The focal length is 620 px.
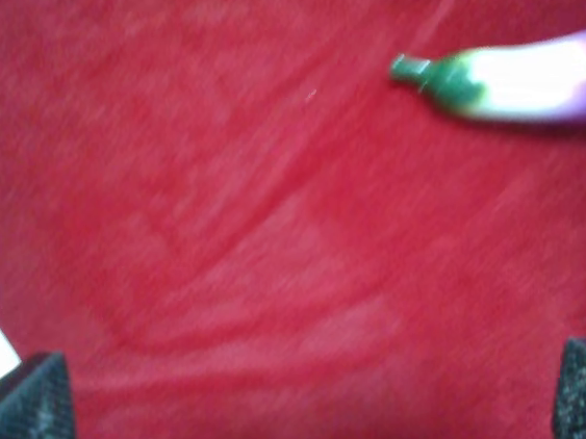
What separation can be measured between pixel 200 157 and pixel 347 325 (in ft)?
0.39

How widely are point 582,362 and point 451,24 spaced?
220 mm

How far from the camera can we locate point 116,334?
1.096ft

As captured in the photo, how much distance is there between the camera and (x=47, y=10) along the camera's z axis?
29.5cm

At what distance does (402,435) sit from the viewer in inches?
13.76

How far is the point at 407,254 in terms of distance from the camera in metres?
0.33

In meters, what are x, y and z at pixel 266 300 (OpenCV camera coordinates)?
(-0.014, 0.043, 0.331)

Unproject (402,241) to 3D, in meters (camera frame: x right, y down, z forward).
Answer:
(0.056, 0.012, 0.324)

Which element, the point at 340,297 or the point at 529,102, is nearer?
the point at 529,102

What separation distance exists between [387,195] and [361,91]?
0.05 m

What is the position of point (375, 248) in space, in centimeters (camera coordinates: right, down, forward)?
(4.3, 1.5, 32.5)

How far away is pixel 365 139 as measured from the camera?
0.31m

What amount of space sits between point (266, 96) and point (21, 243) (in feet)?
0.48

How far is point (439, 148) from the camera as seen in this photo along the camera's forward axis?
31.3 cm

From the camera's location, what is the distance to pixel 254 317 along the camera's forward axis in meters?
0.33

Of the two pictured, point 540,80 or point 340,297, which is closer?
point 540,80

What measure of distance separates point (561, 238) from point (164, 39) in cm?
22.1

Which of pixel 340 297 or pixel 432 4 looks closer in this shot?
pixel 432 4

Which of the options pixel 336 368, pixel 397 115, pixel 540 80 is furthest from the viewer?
pixel 336 368

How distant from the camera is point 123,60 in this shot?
0.30 metres

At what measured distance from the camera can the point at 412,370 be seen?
1.118 feet

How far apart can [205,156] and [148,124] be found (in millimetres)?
32

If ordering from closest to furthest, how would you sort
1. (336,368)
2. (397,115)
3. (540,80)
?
(540,80) → (397,115) → (336,368)
